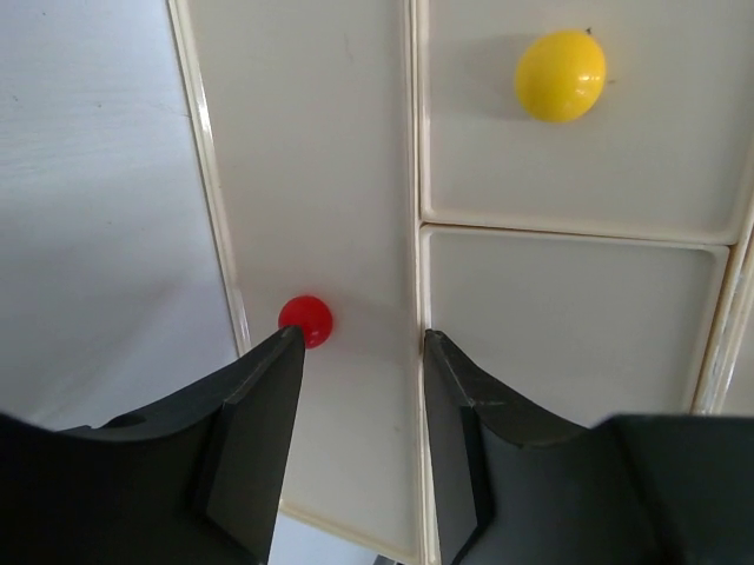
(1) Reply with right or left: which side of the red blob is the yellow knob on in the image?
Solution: right
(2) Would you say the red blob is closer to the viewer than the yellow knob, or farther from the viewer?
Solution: farther
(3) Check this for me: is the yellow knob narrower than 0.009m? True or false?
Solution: false
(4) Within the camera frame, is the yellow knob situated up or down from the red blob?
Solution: up
